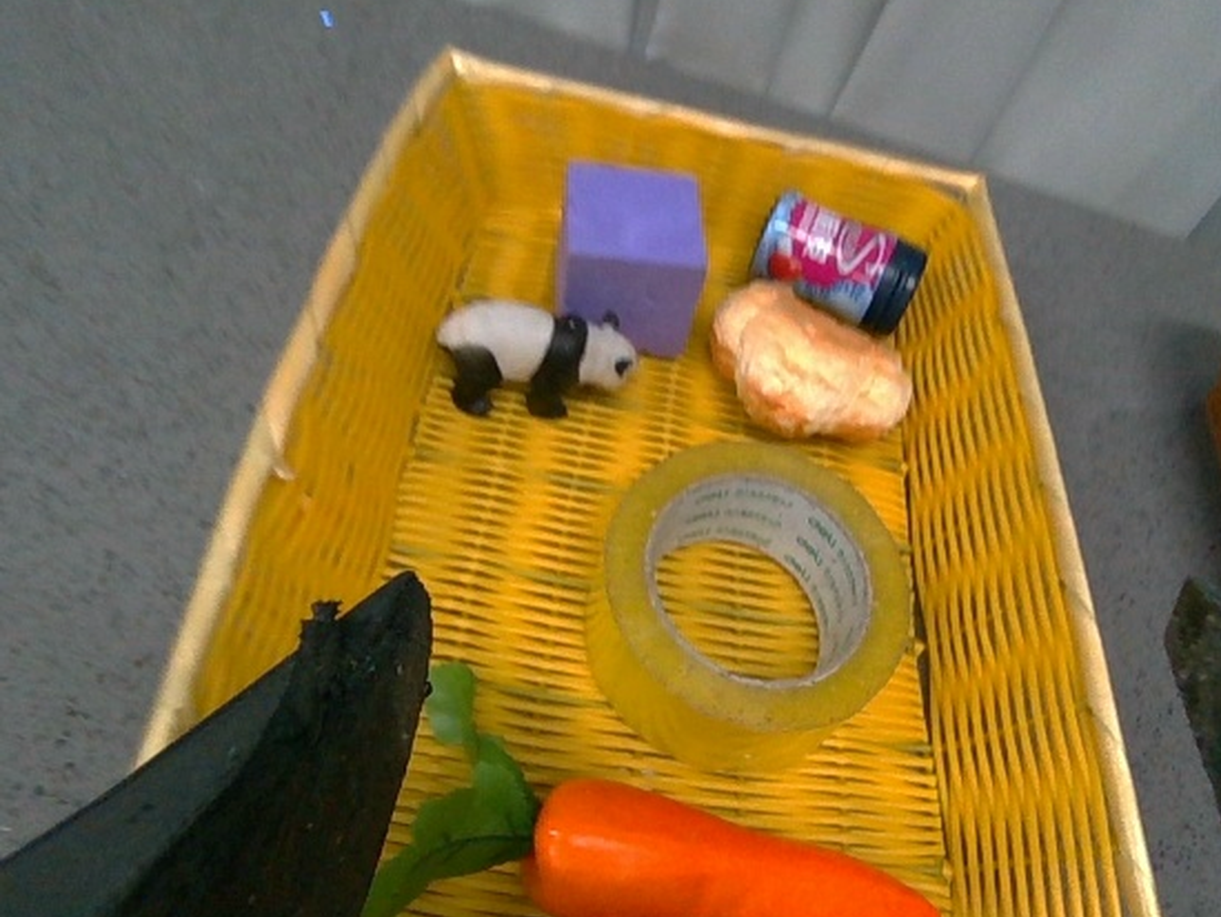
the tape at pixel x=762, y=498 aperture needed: 11.8cm
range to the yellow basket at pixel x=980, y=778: 31.9cm
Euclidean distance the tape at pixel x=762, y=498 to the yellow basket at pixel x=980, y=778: 12.8cm
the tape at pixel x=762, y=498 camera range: 33.9cm
